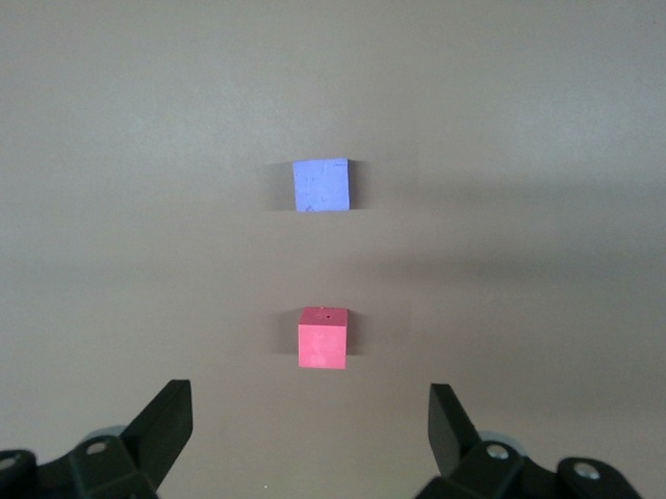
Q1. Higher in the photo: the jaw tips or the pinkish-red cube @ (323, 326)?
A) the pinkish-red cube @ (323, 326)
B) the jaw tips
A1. A

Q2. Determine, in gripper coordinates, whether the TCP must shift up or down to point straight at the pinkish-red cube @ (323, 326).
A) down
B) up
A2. A

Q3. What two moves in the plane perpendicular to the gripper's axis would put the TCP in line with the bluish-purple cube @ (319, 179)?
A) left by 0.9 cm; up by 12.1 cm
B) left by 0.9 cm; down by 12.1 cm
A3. A

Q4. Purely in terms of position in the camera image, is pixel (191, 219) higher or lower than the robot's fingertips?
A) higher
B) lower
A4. A

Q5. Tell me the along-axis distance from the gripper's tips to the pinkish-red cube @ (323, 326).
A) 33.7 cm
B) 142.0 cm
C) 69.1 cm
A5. A

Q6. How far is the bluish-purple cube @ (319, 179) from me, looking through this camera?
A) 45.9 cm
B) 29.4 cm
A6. A

